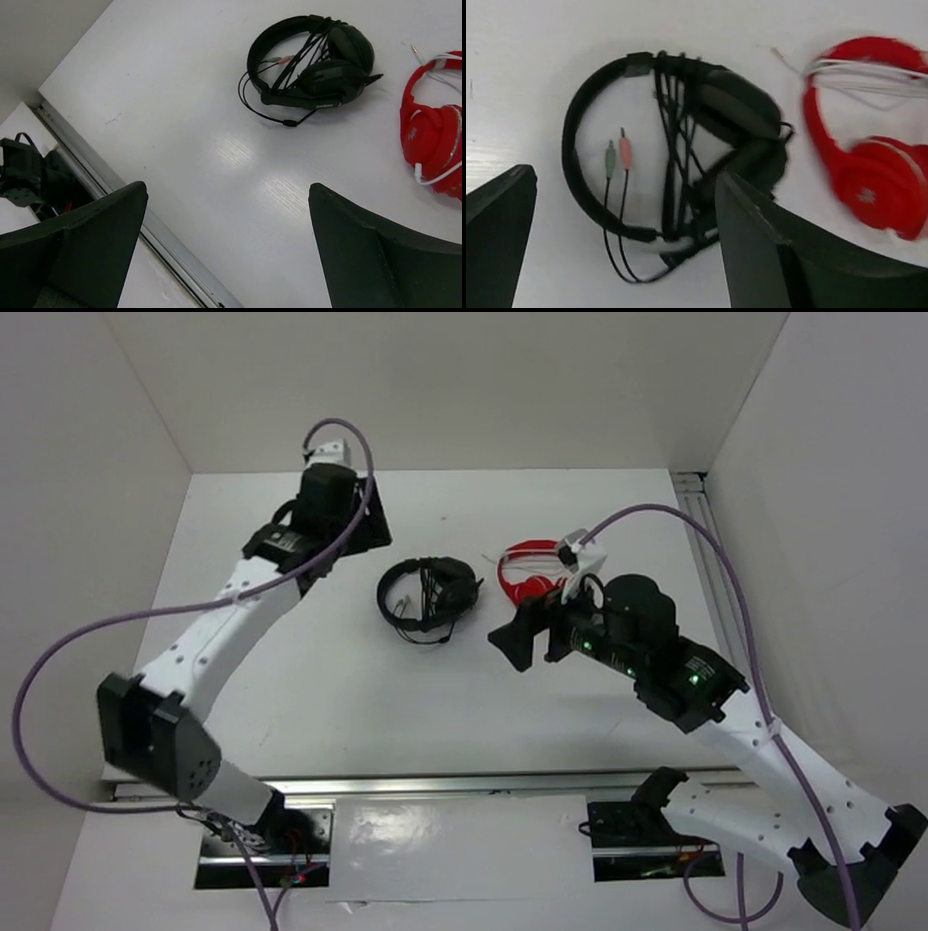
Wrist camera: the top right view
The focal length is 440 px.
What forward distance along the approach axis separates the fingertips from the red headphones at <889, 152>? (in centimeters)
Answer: 15.6 cm
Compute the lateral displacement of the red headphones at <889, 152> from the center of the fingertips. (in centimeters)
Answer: Right by 23.0 cm
